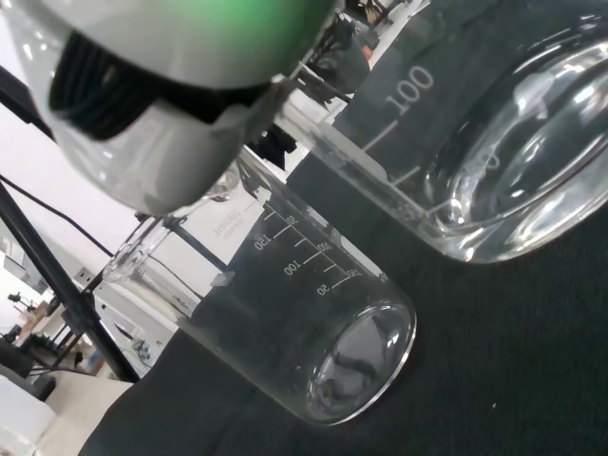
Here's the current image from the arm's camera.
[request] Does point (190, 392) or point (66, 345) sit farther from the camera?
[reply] Point (66, 345)
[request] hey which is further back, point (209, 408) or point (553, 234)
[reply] Point (209, 408)
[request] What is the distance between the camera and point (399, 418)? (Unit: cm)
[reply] Approximately 18.5 centimetres
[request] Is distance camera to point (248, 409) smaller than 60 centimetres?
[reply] Yep
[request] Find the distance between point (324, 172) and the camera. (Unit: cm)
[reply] Approximately 48.5 centimetres
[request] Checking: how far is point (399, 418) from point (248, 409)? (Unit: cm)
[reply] Approximately 11.1 centimetres
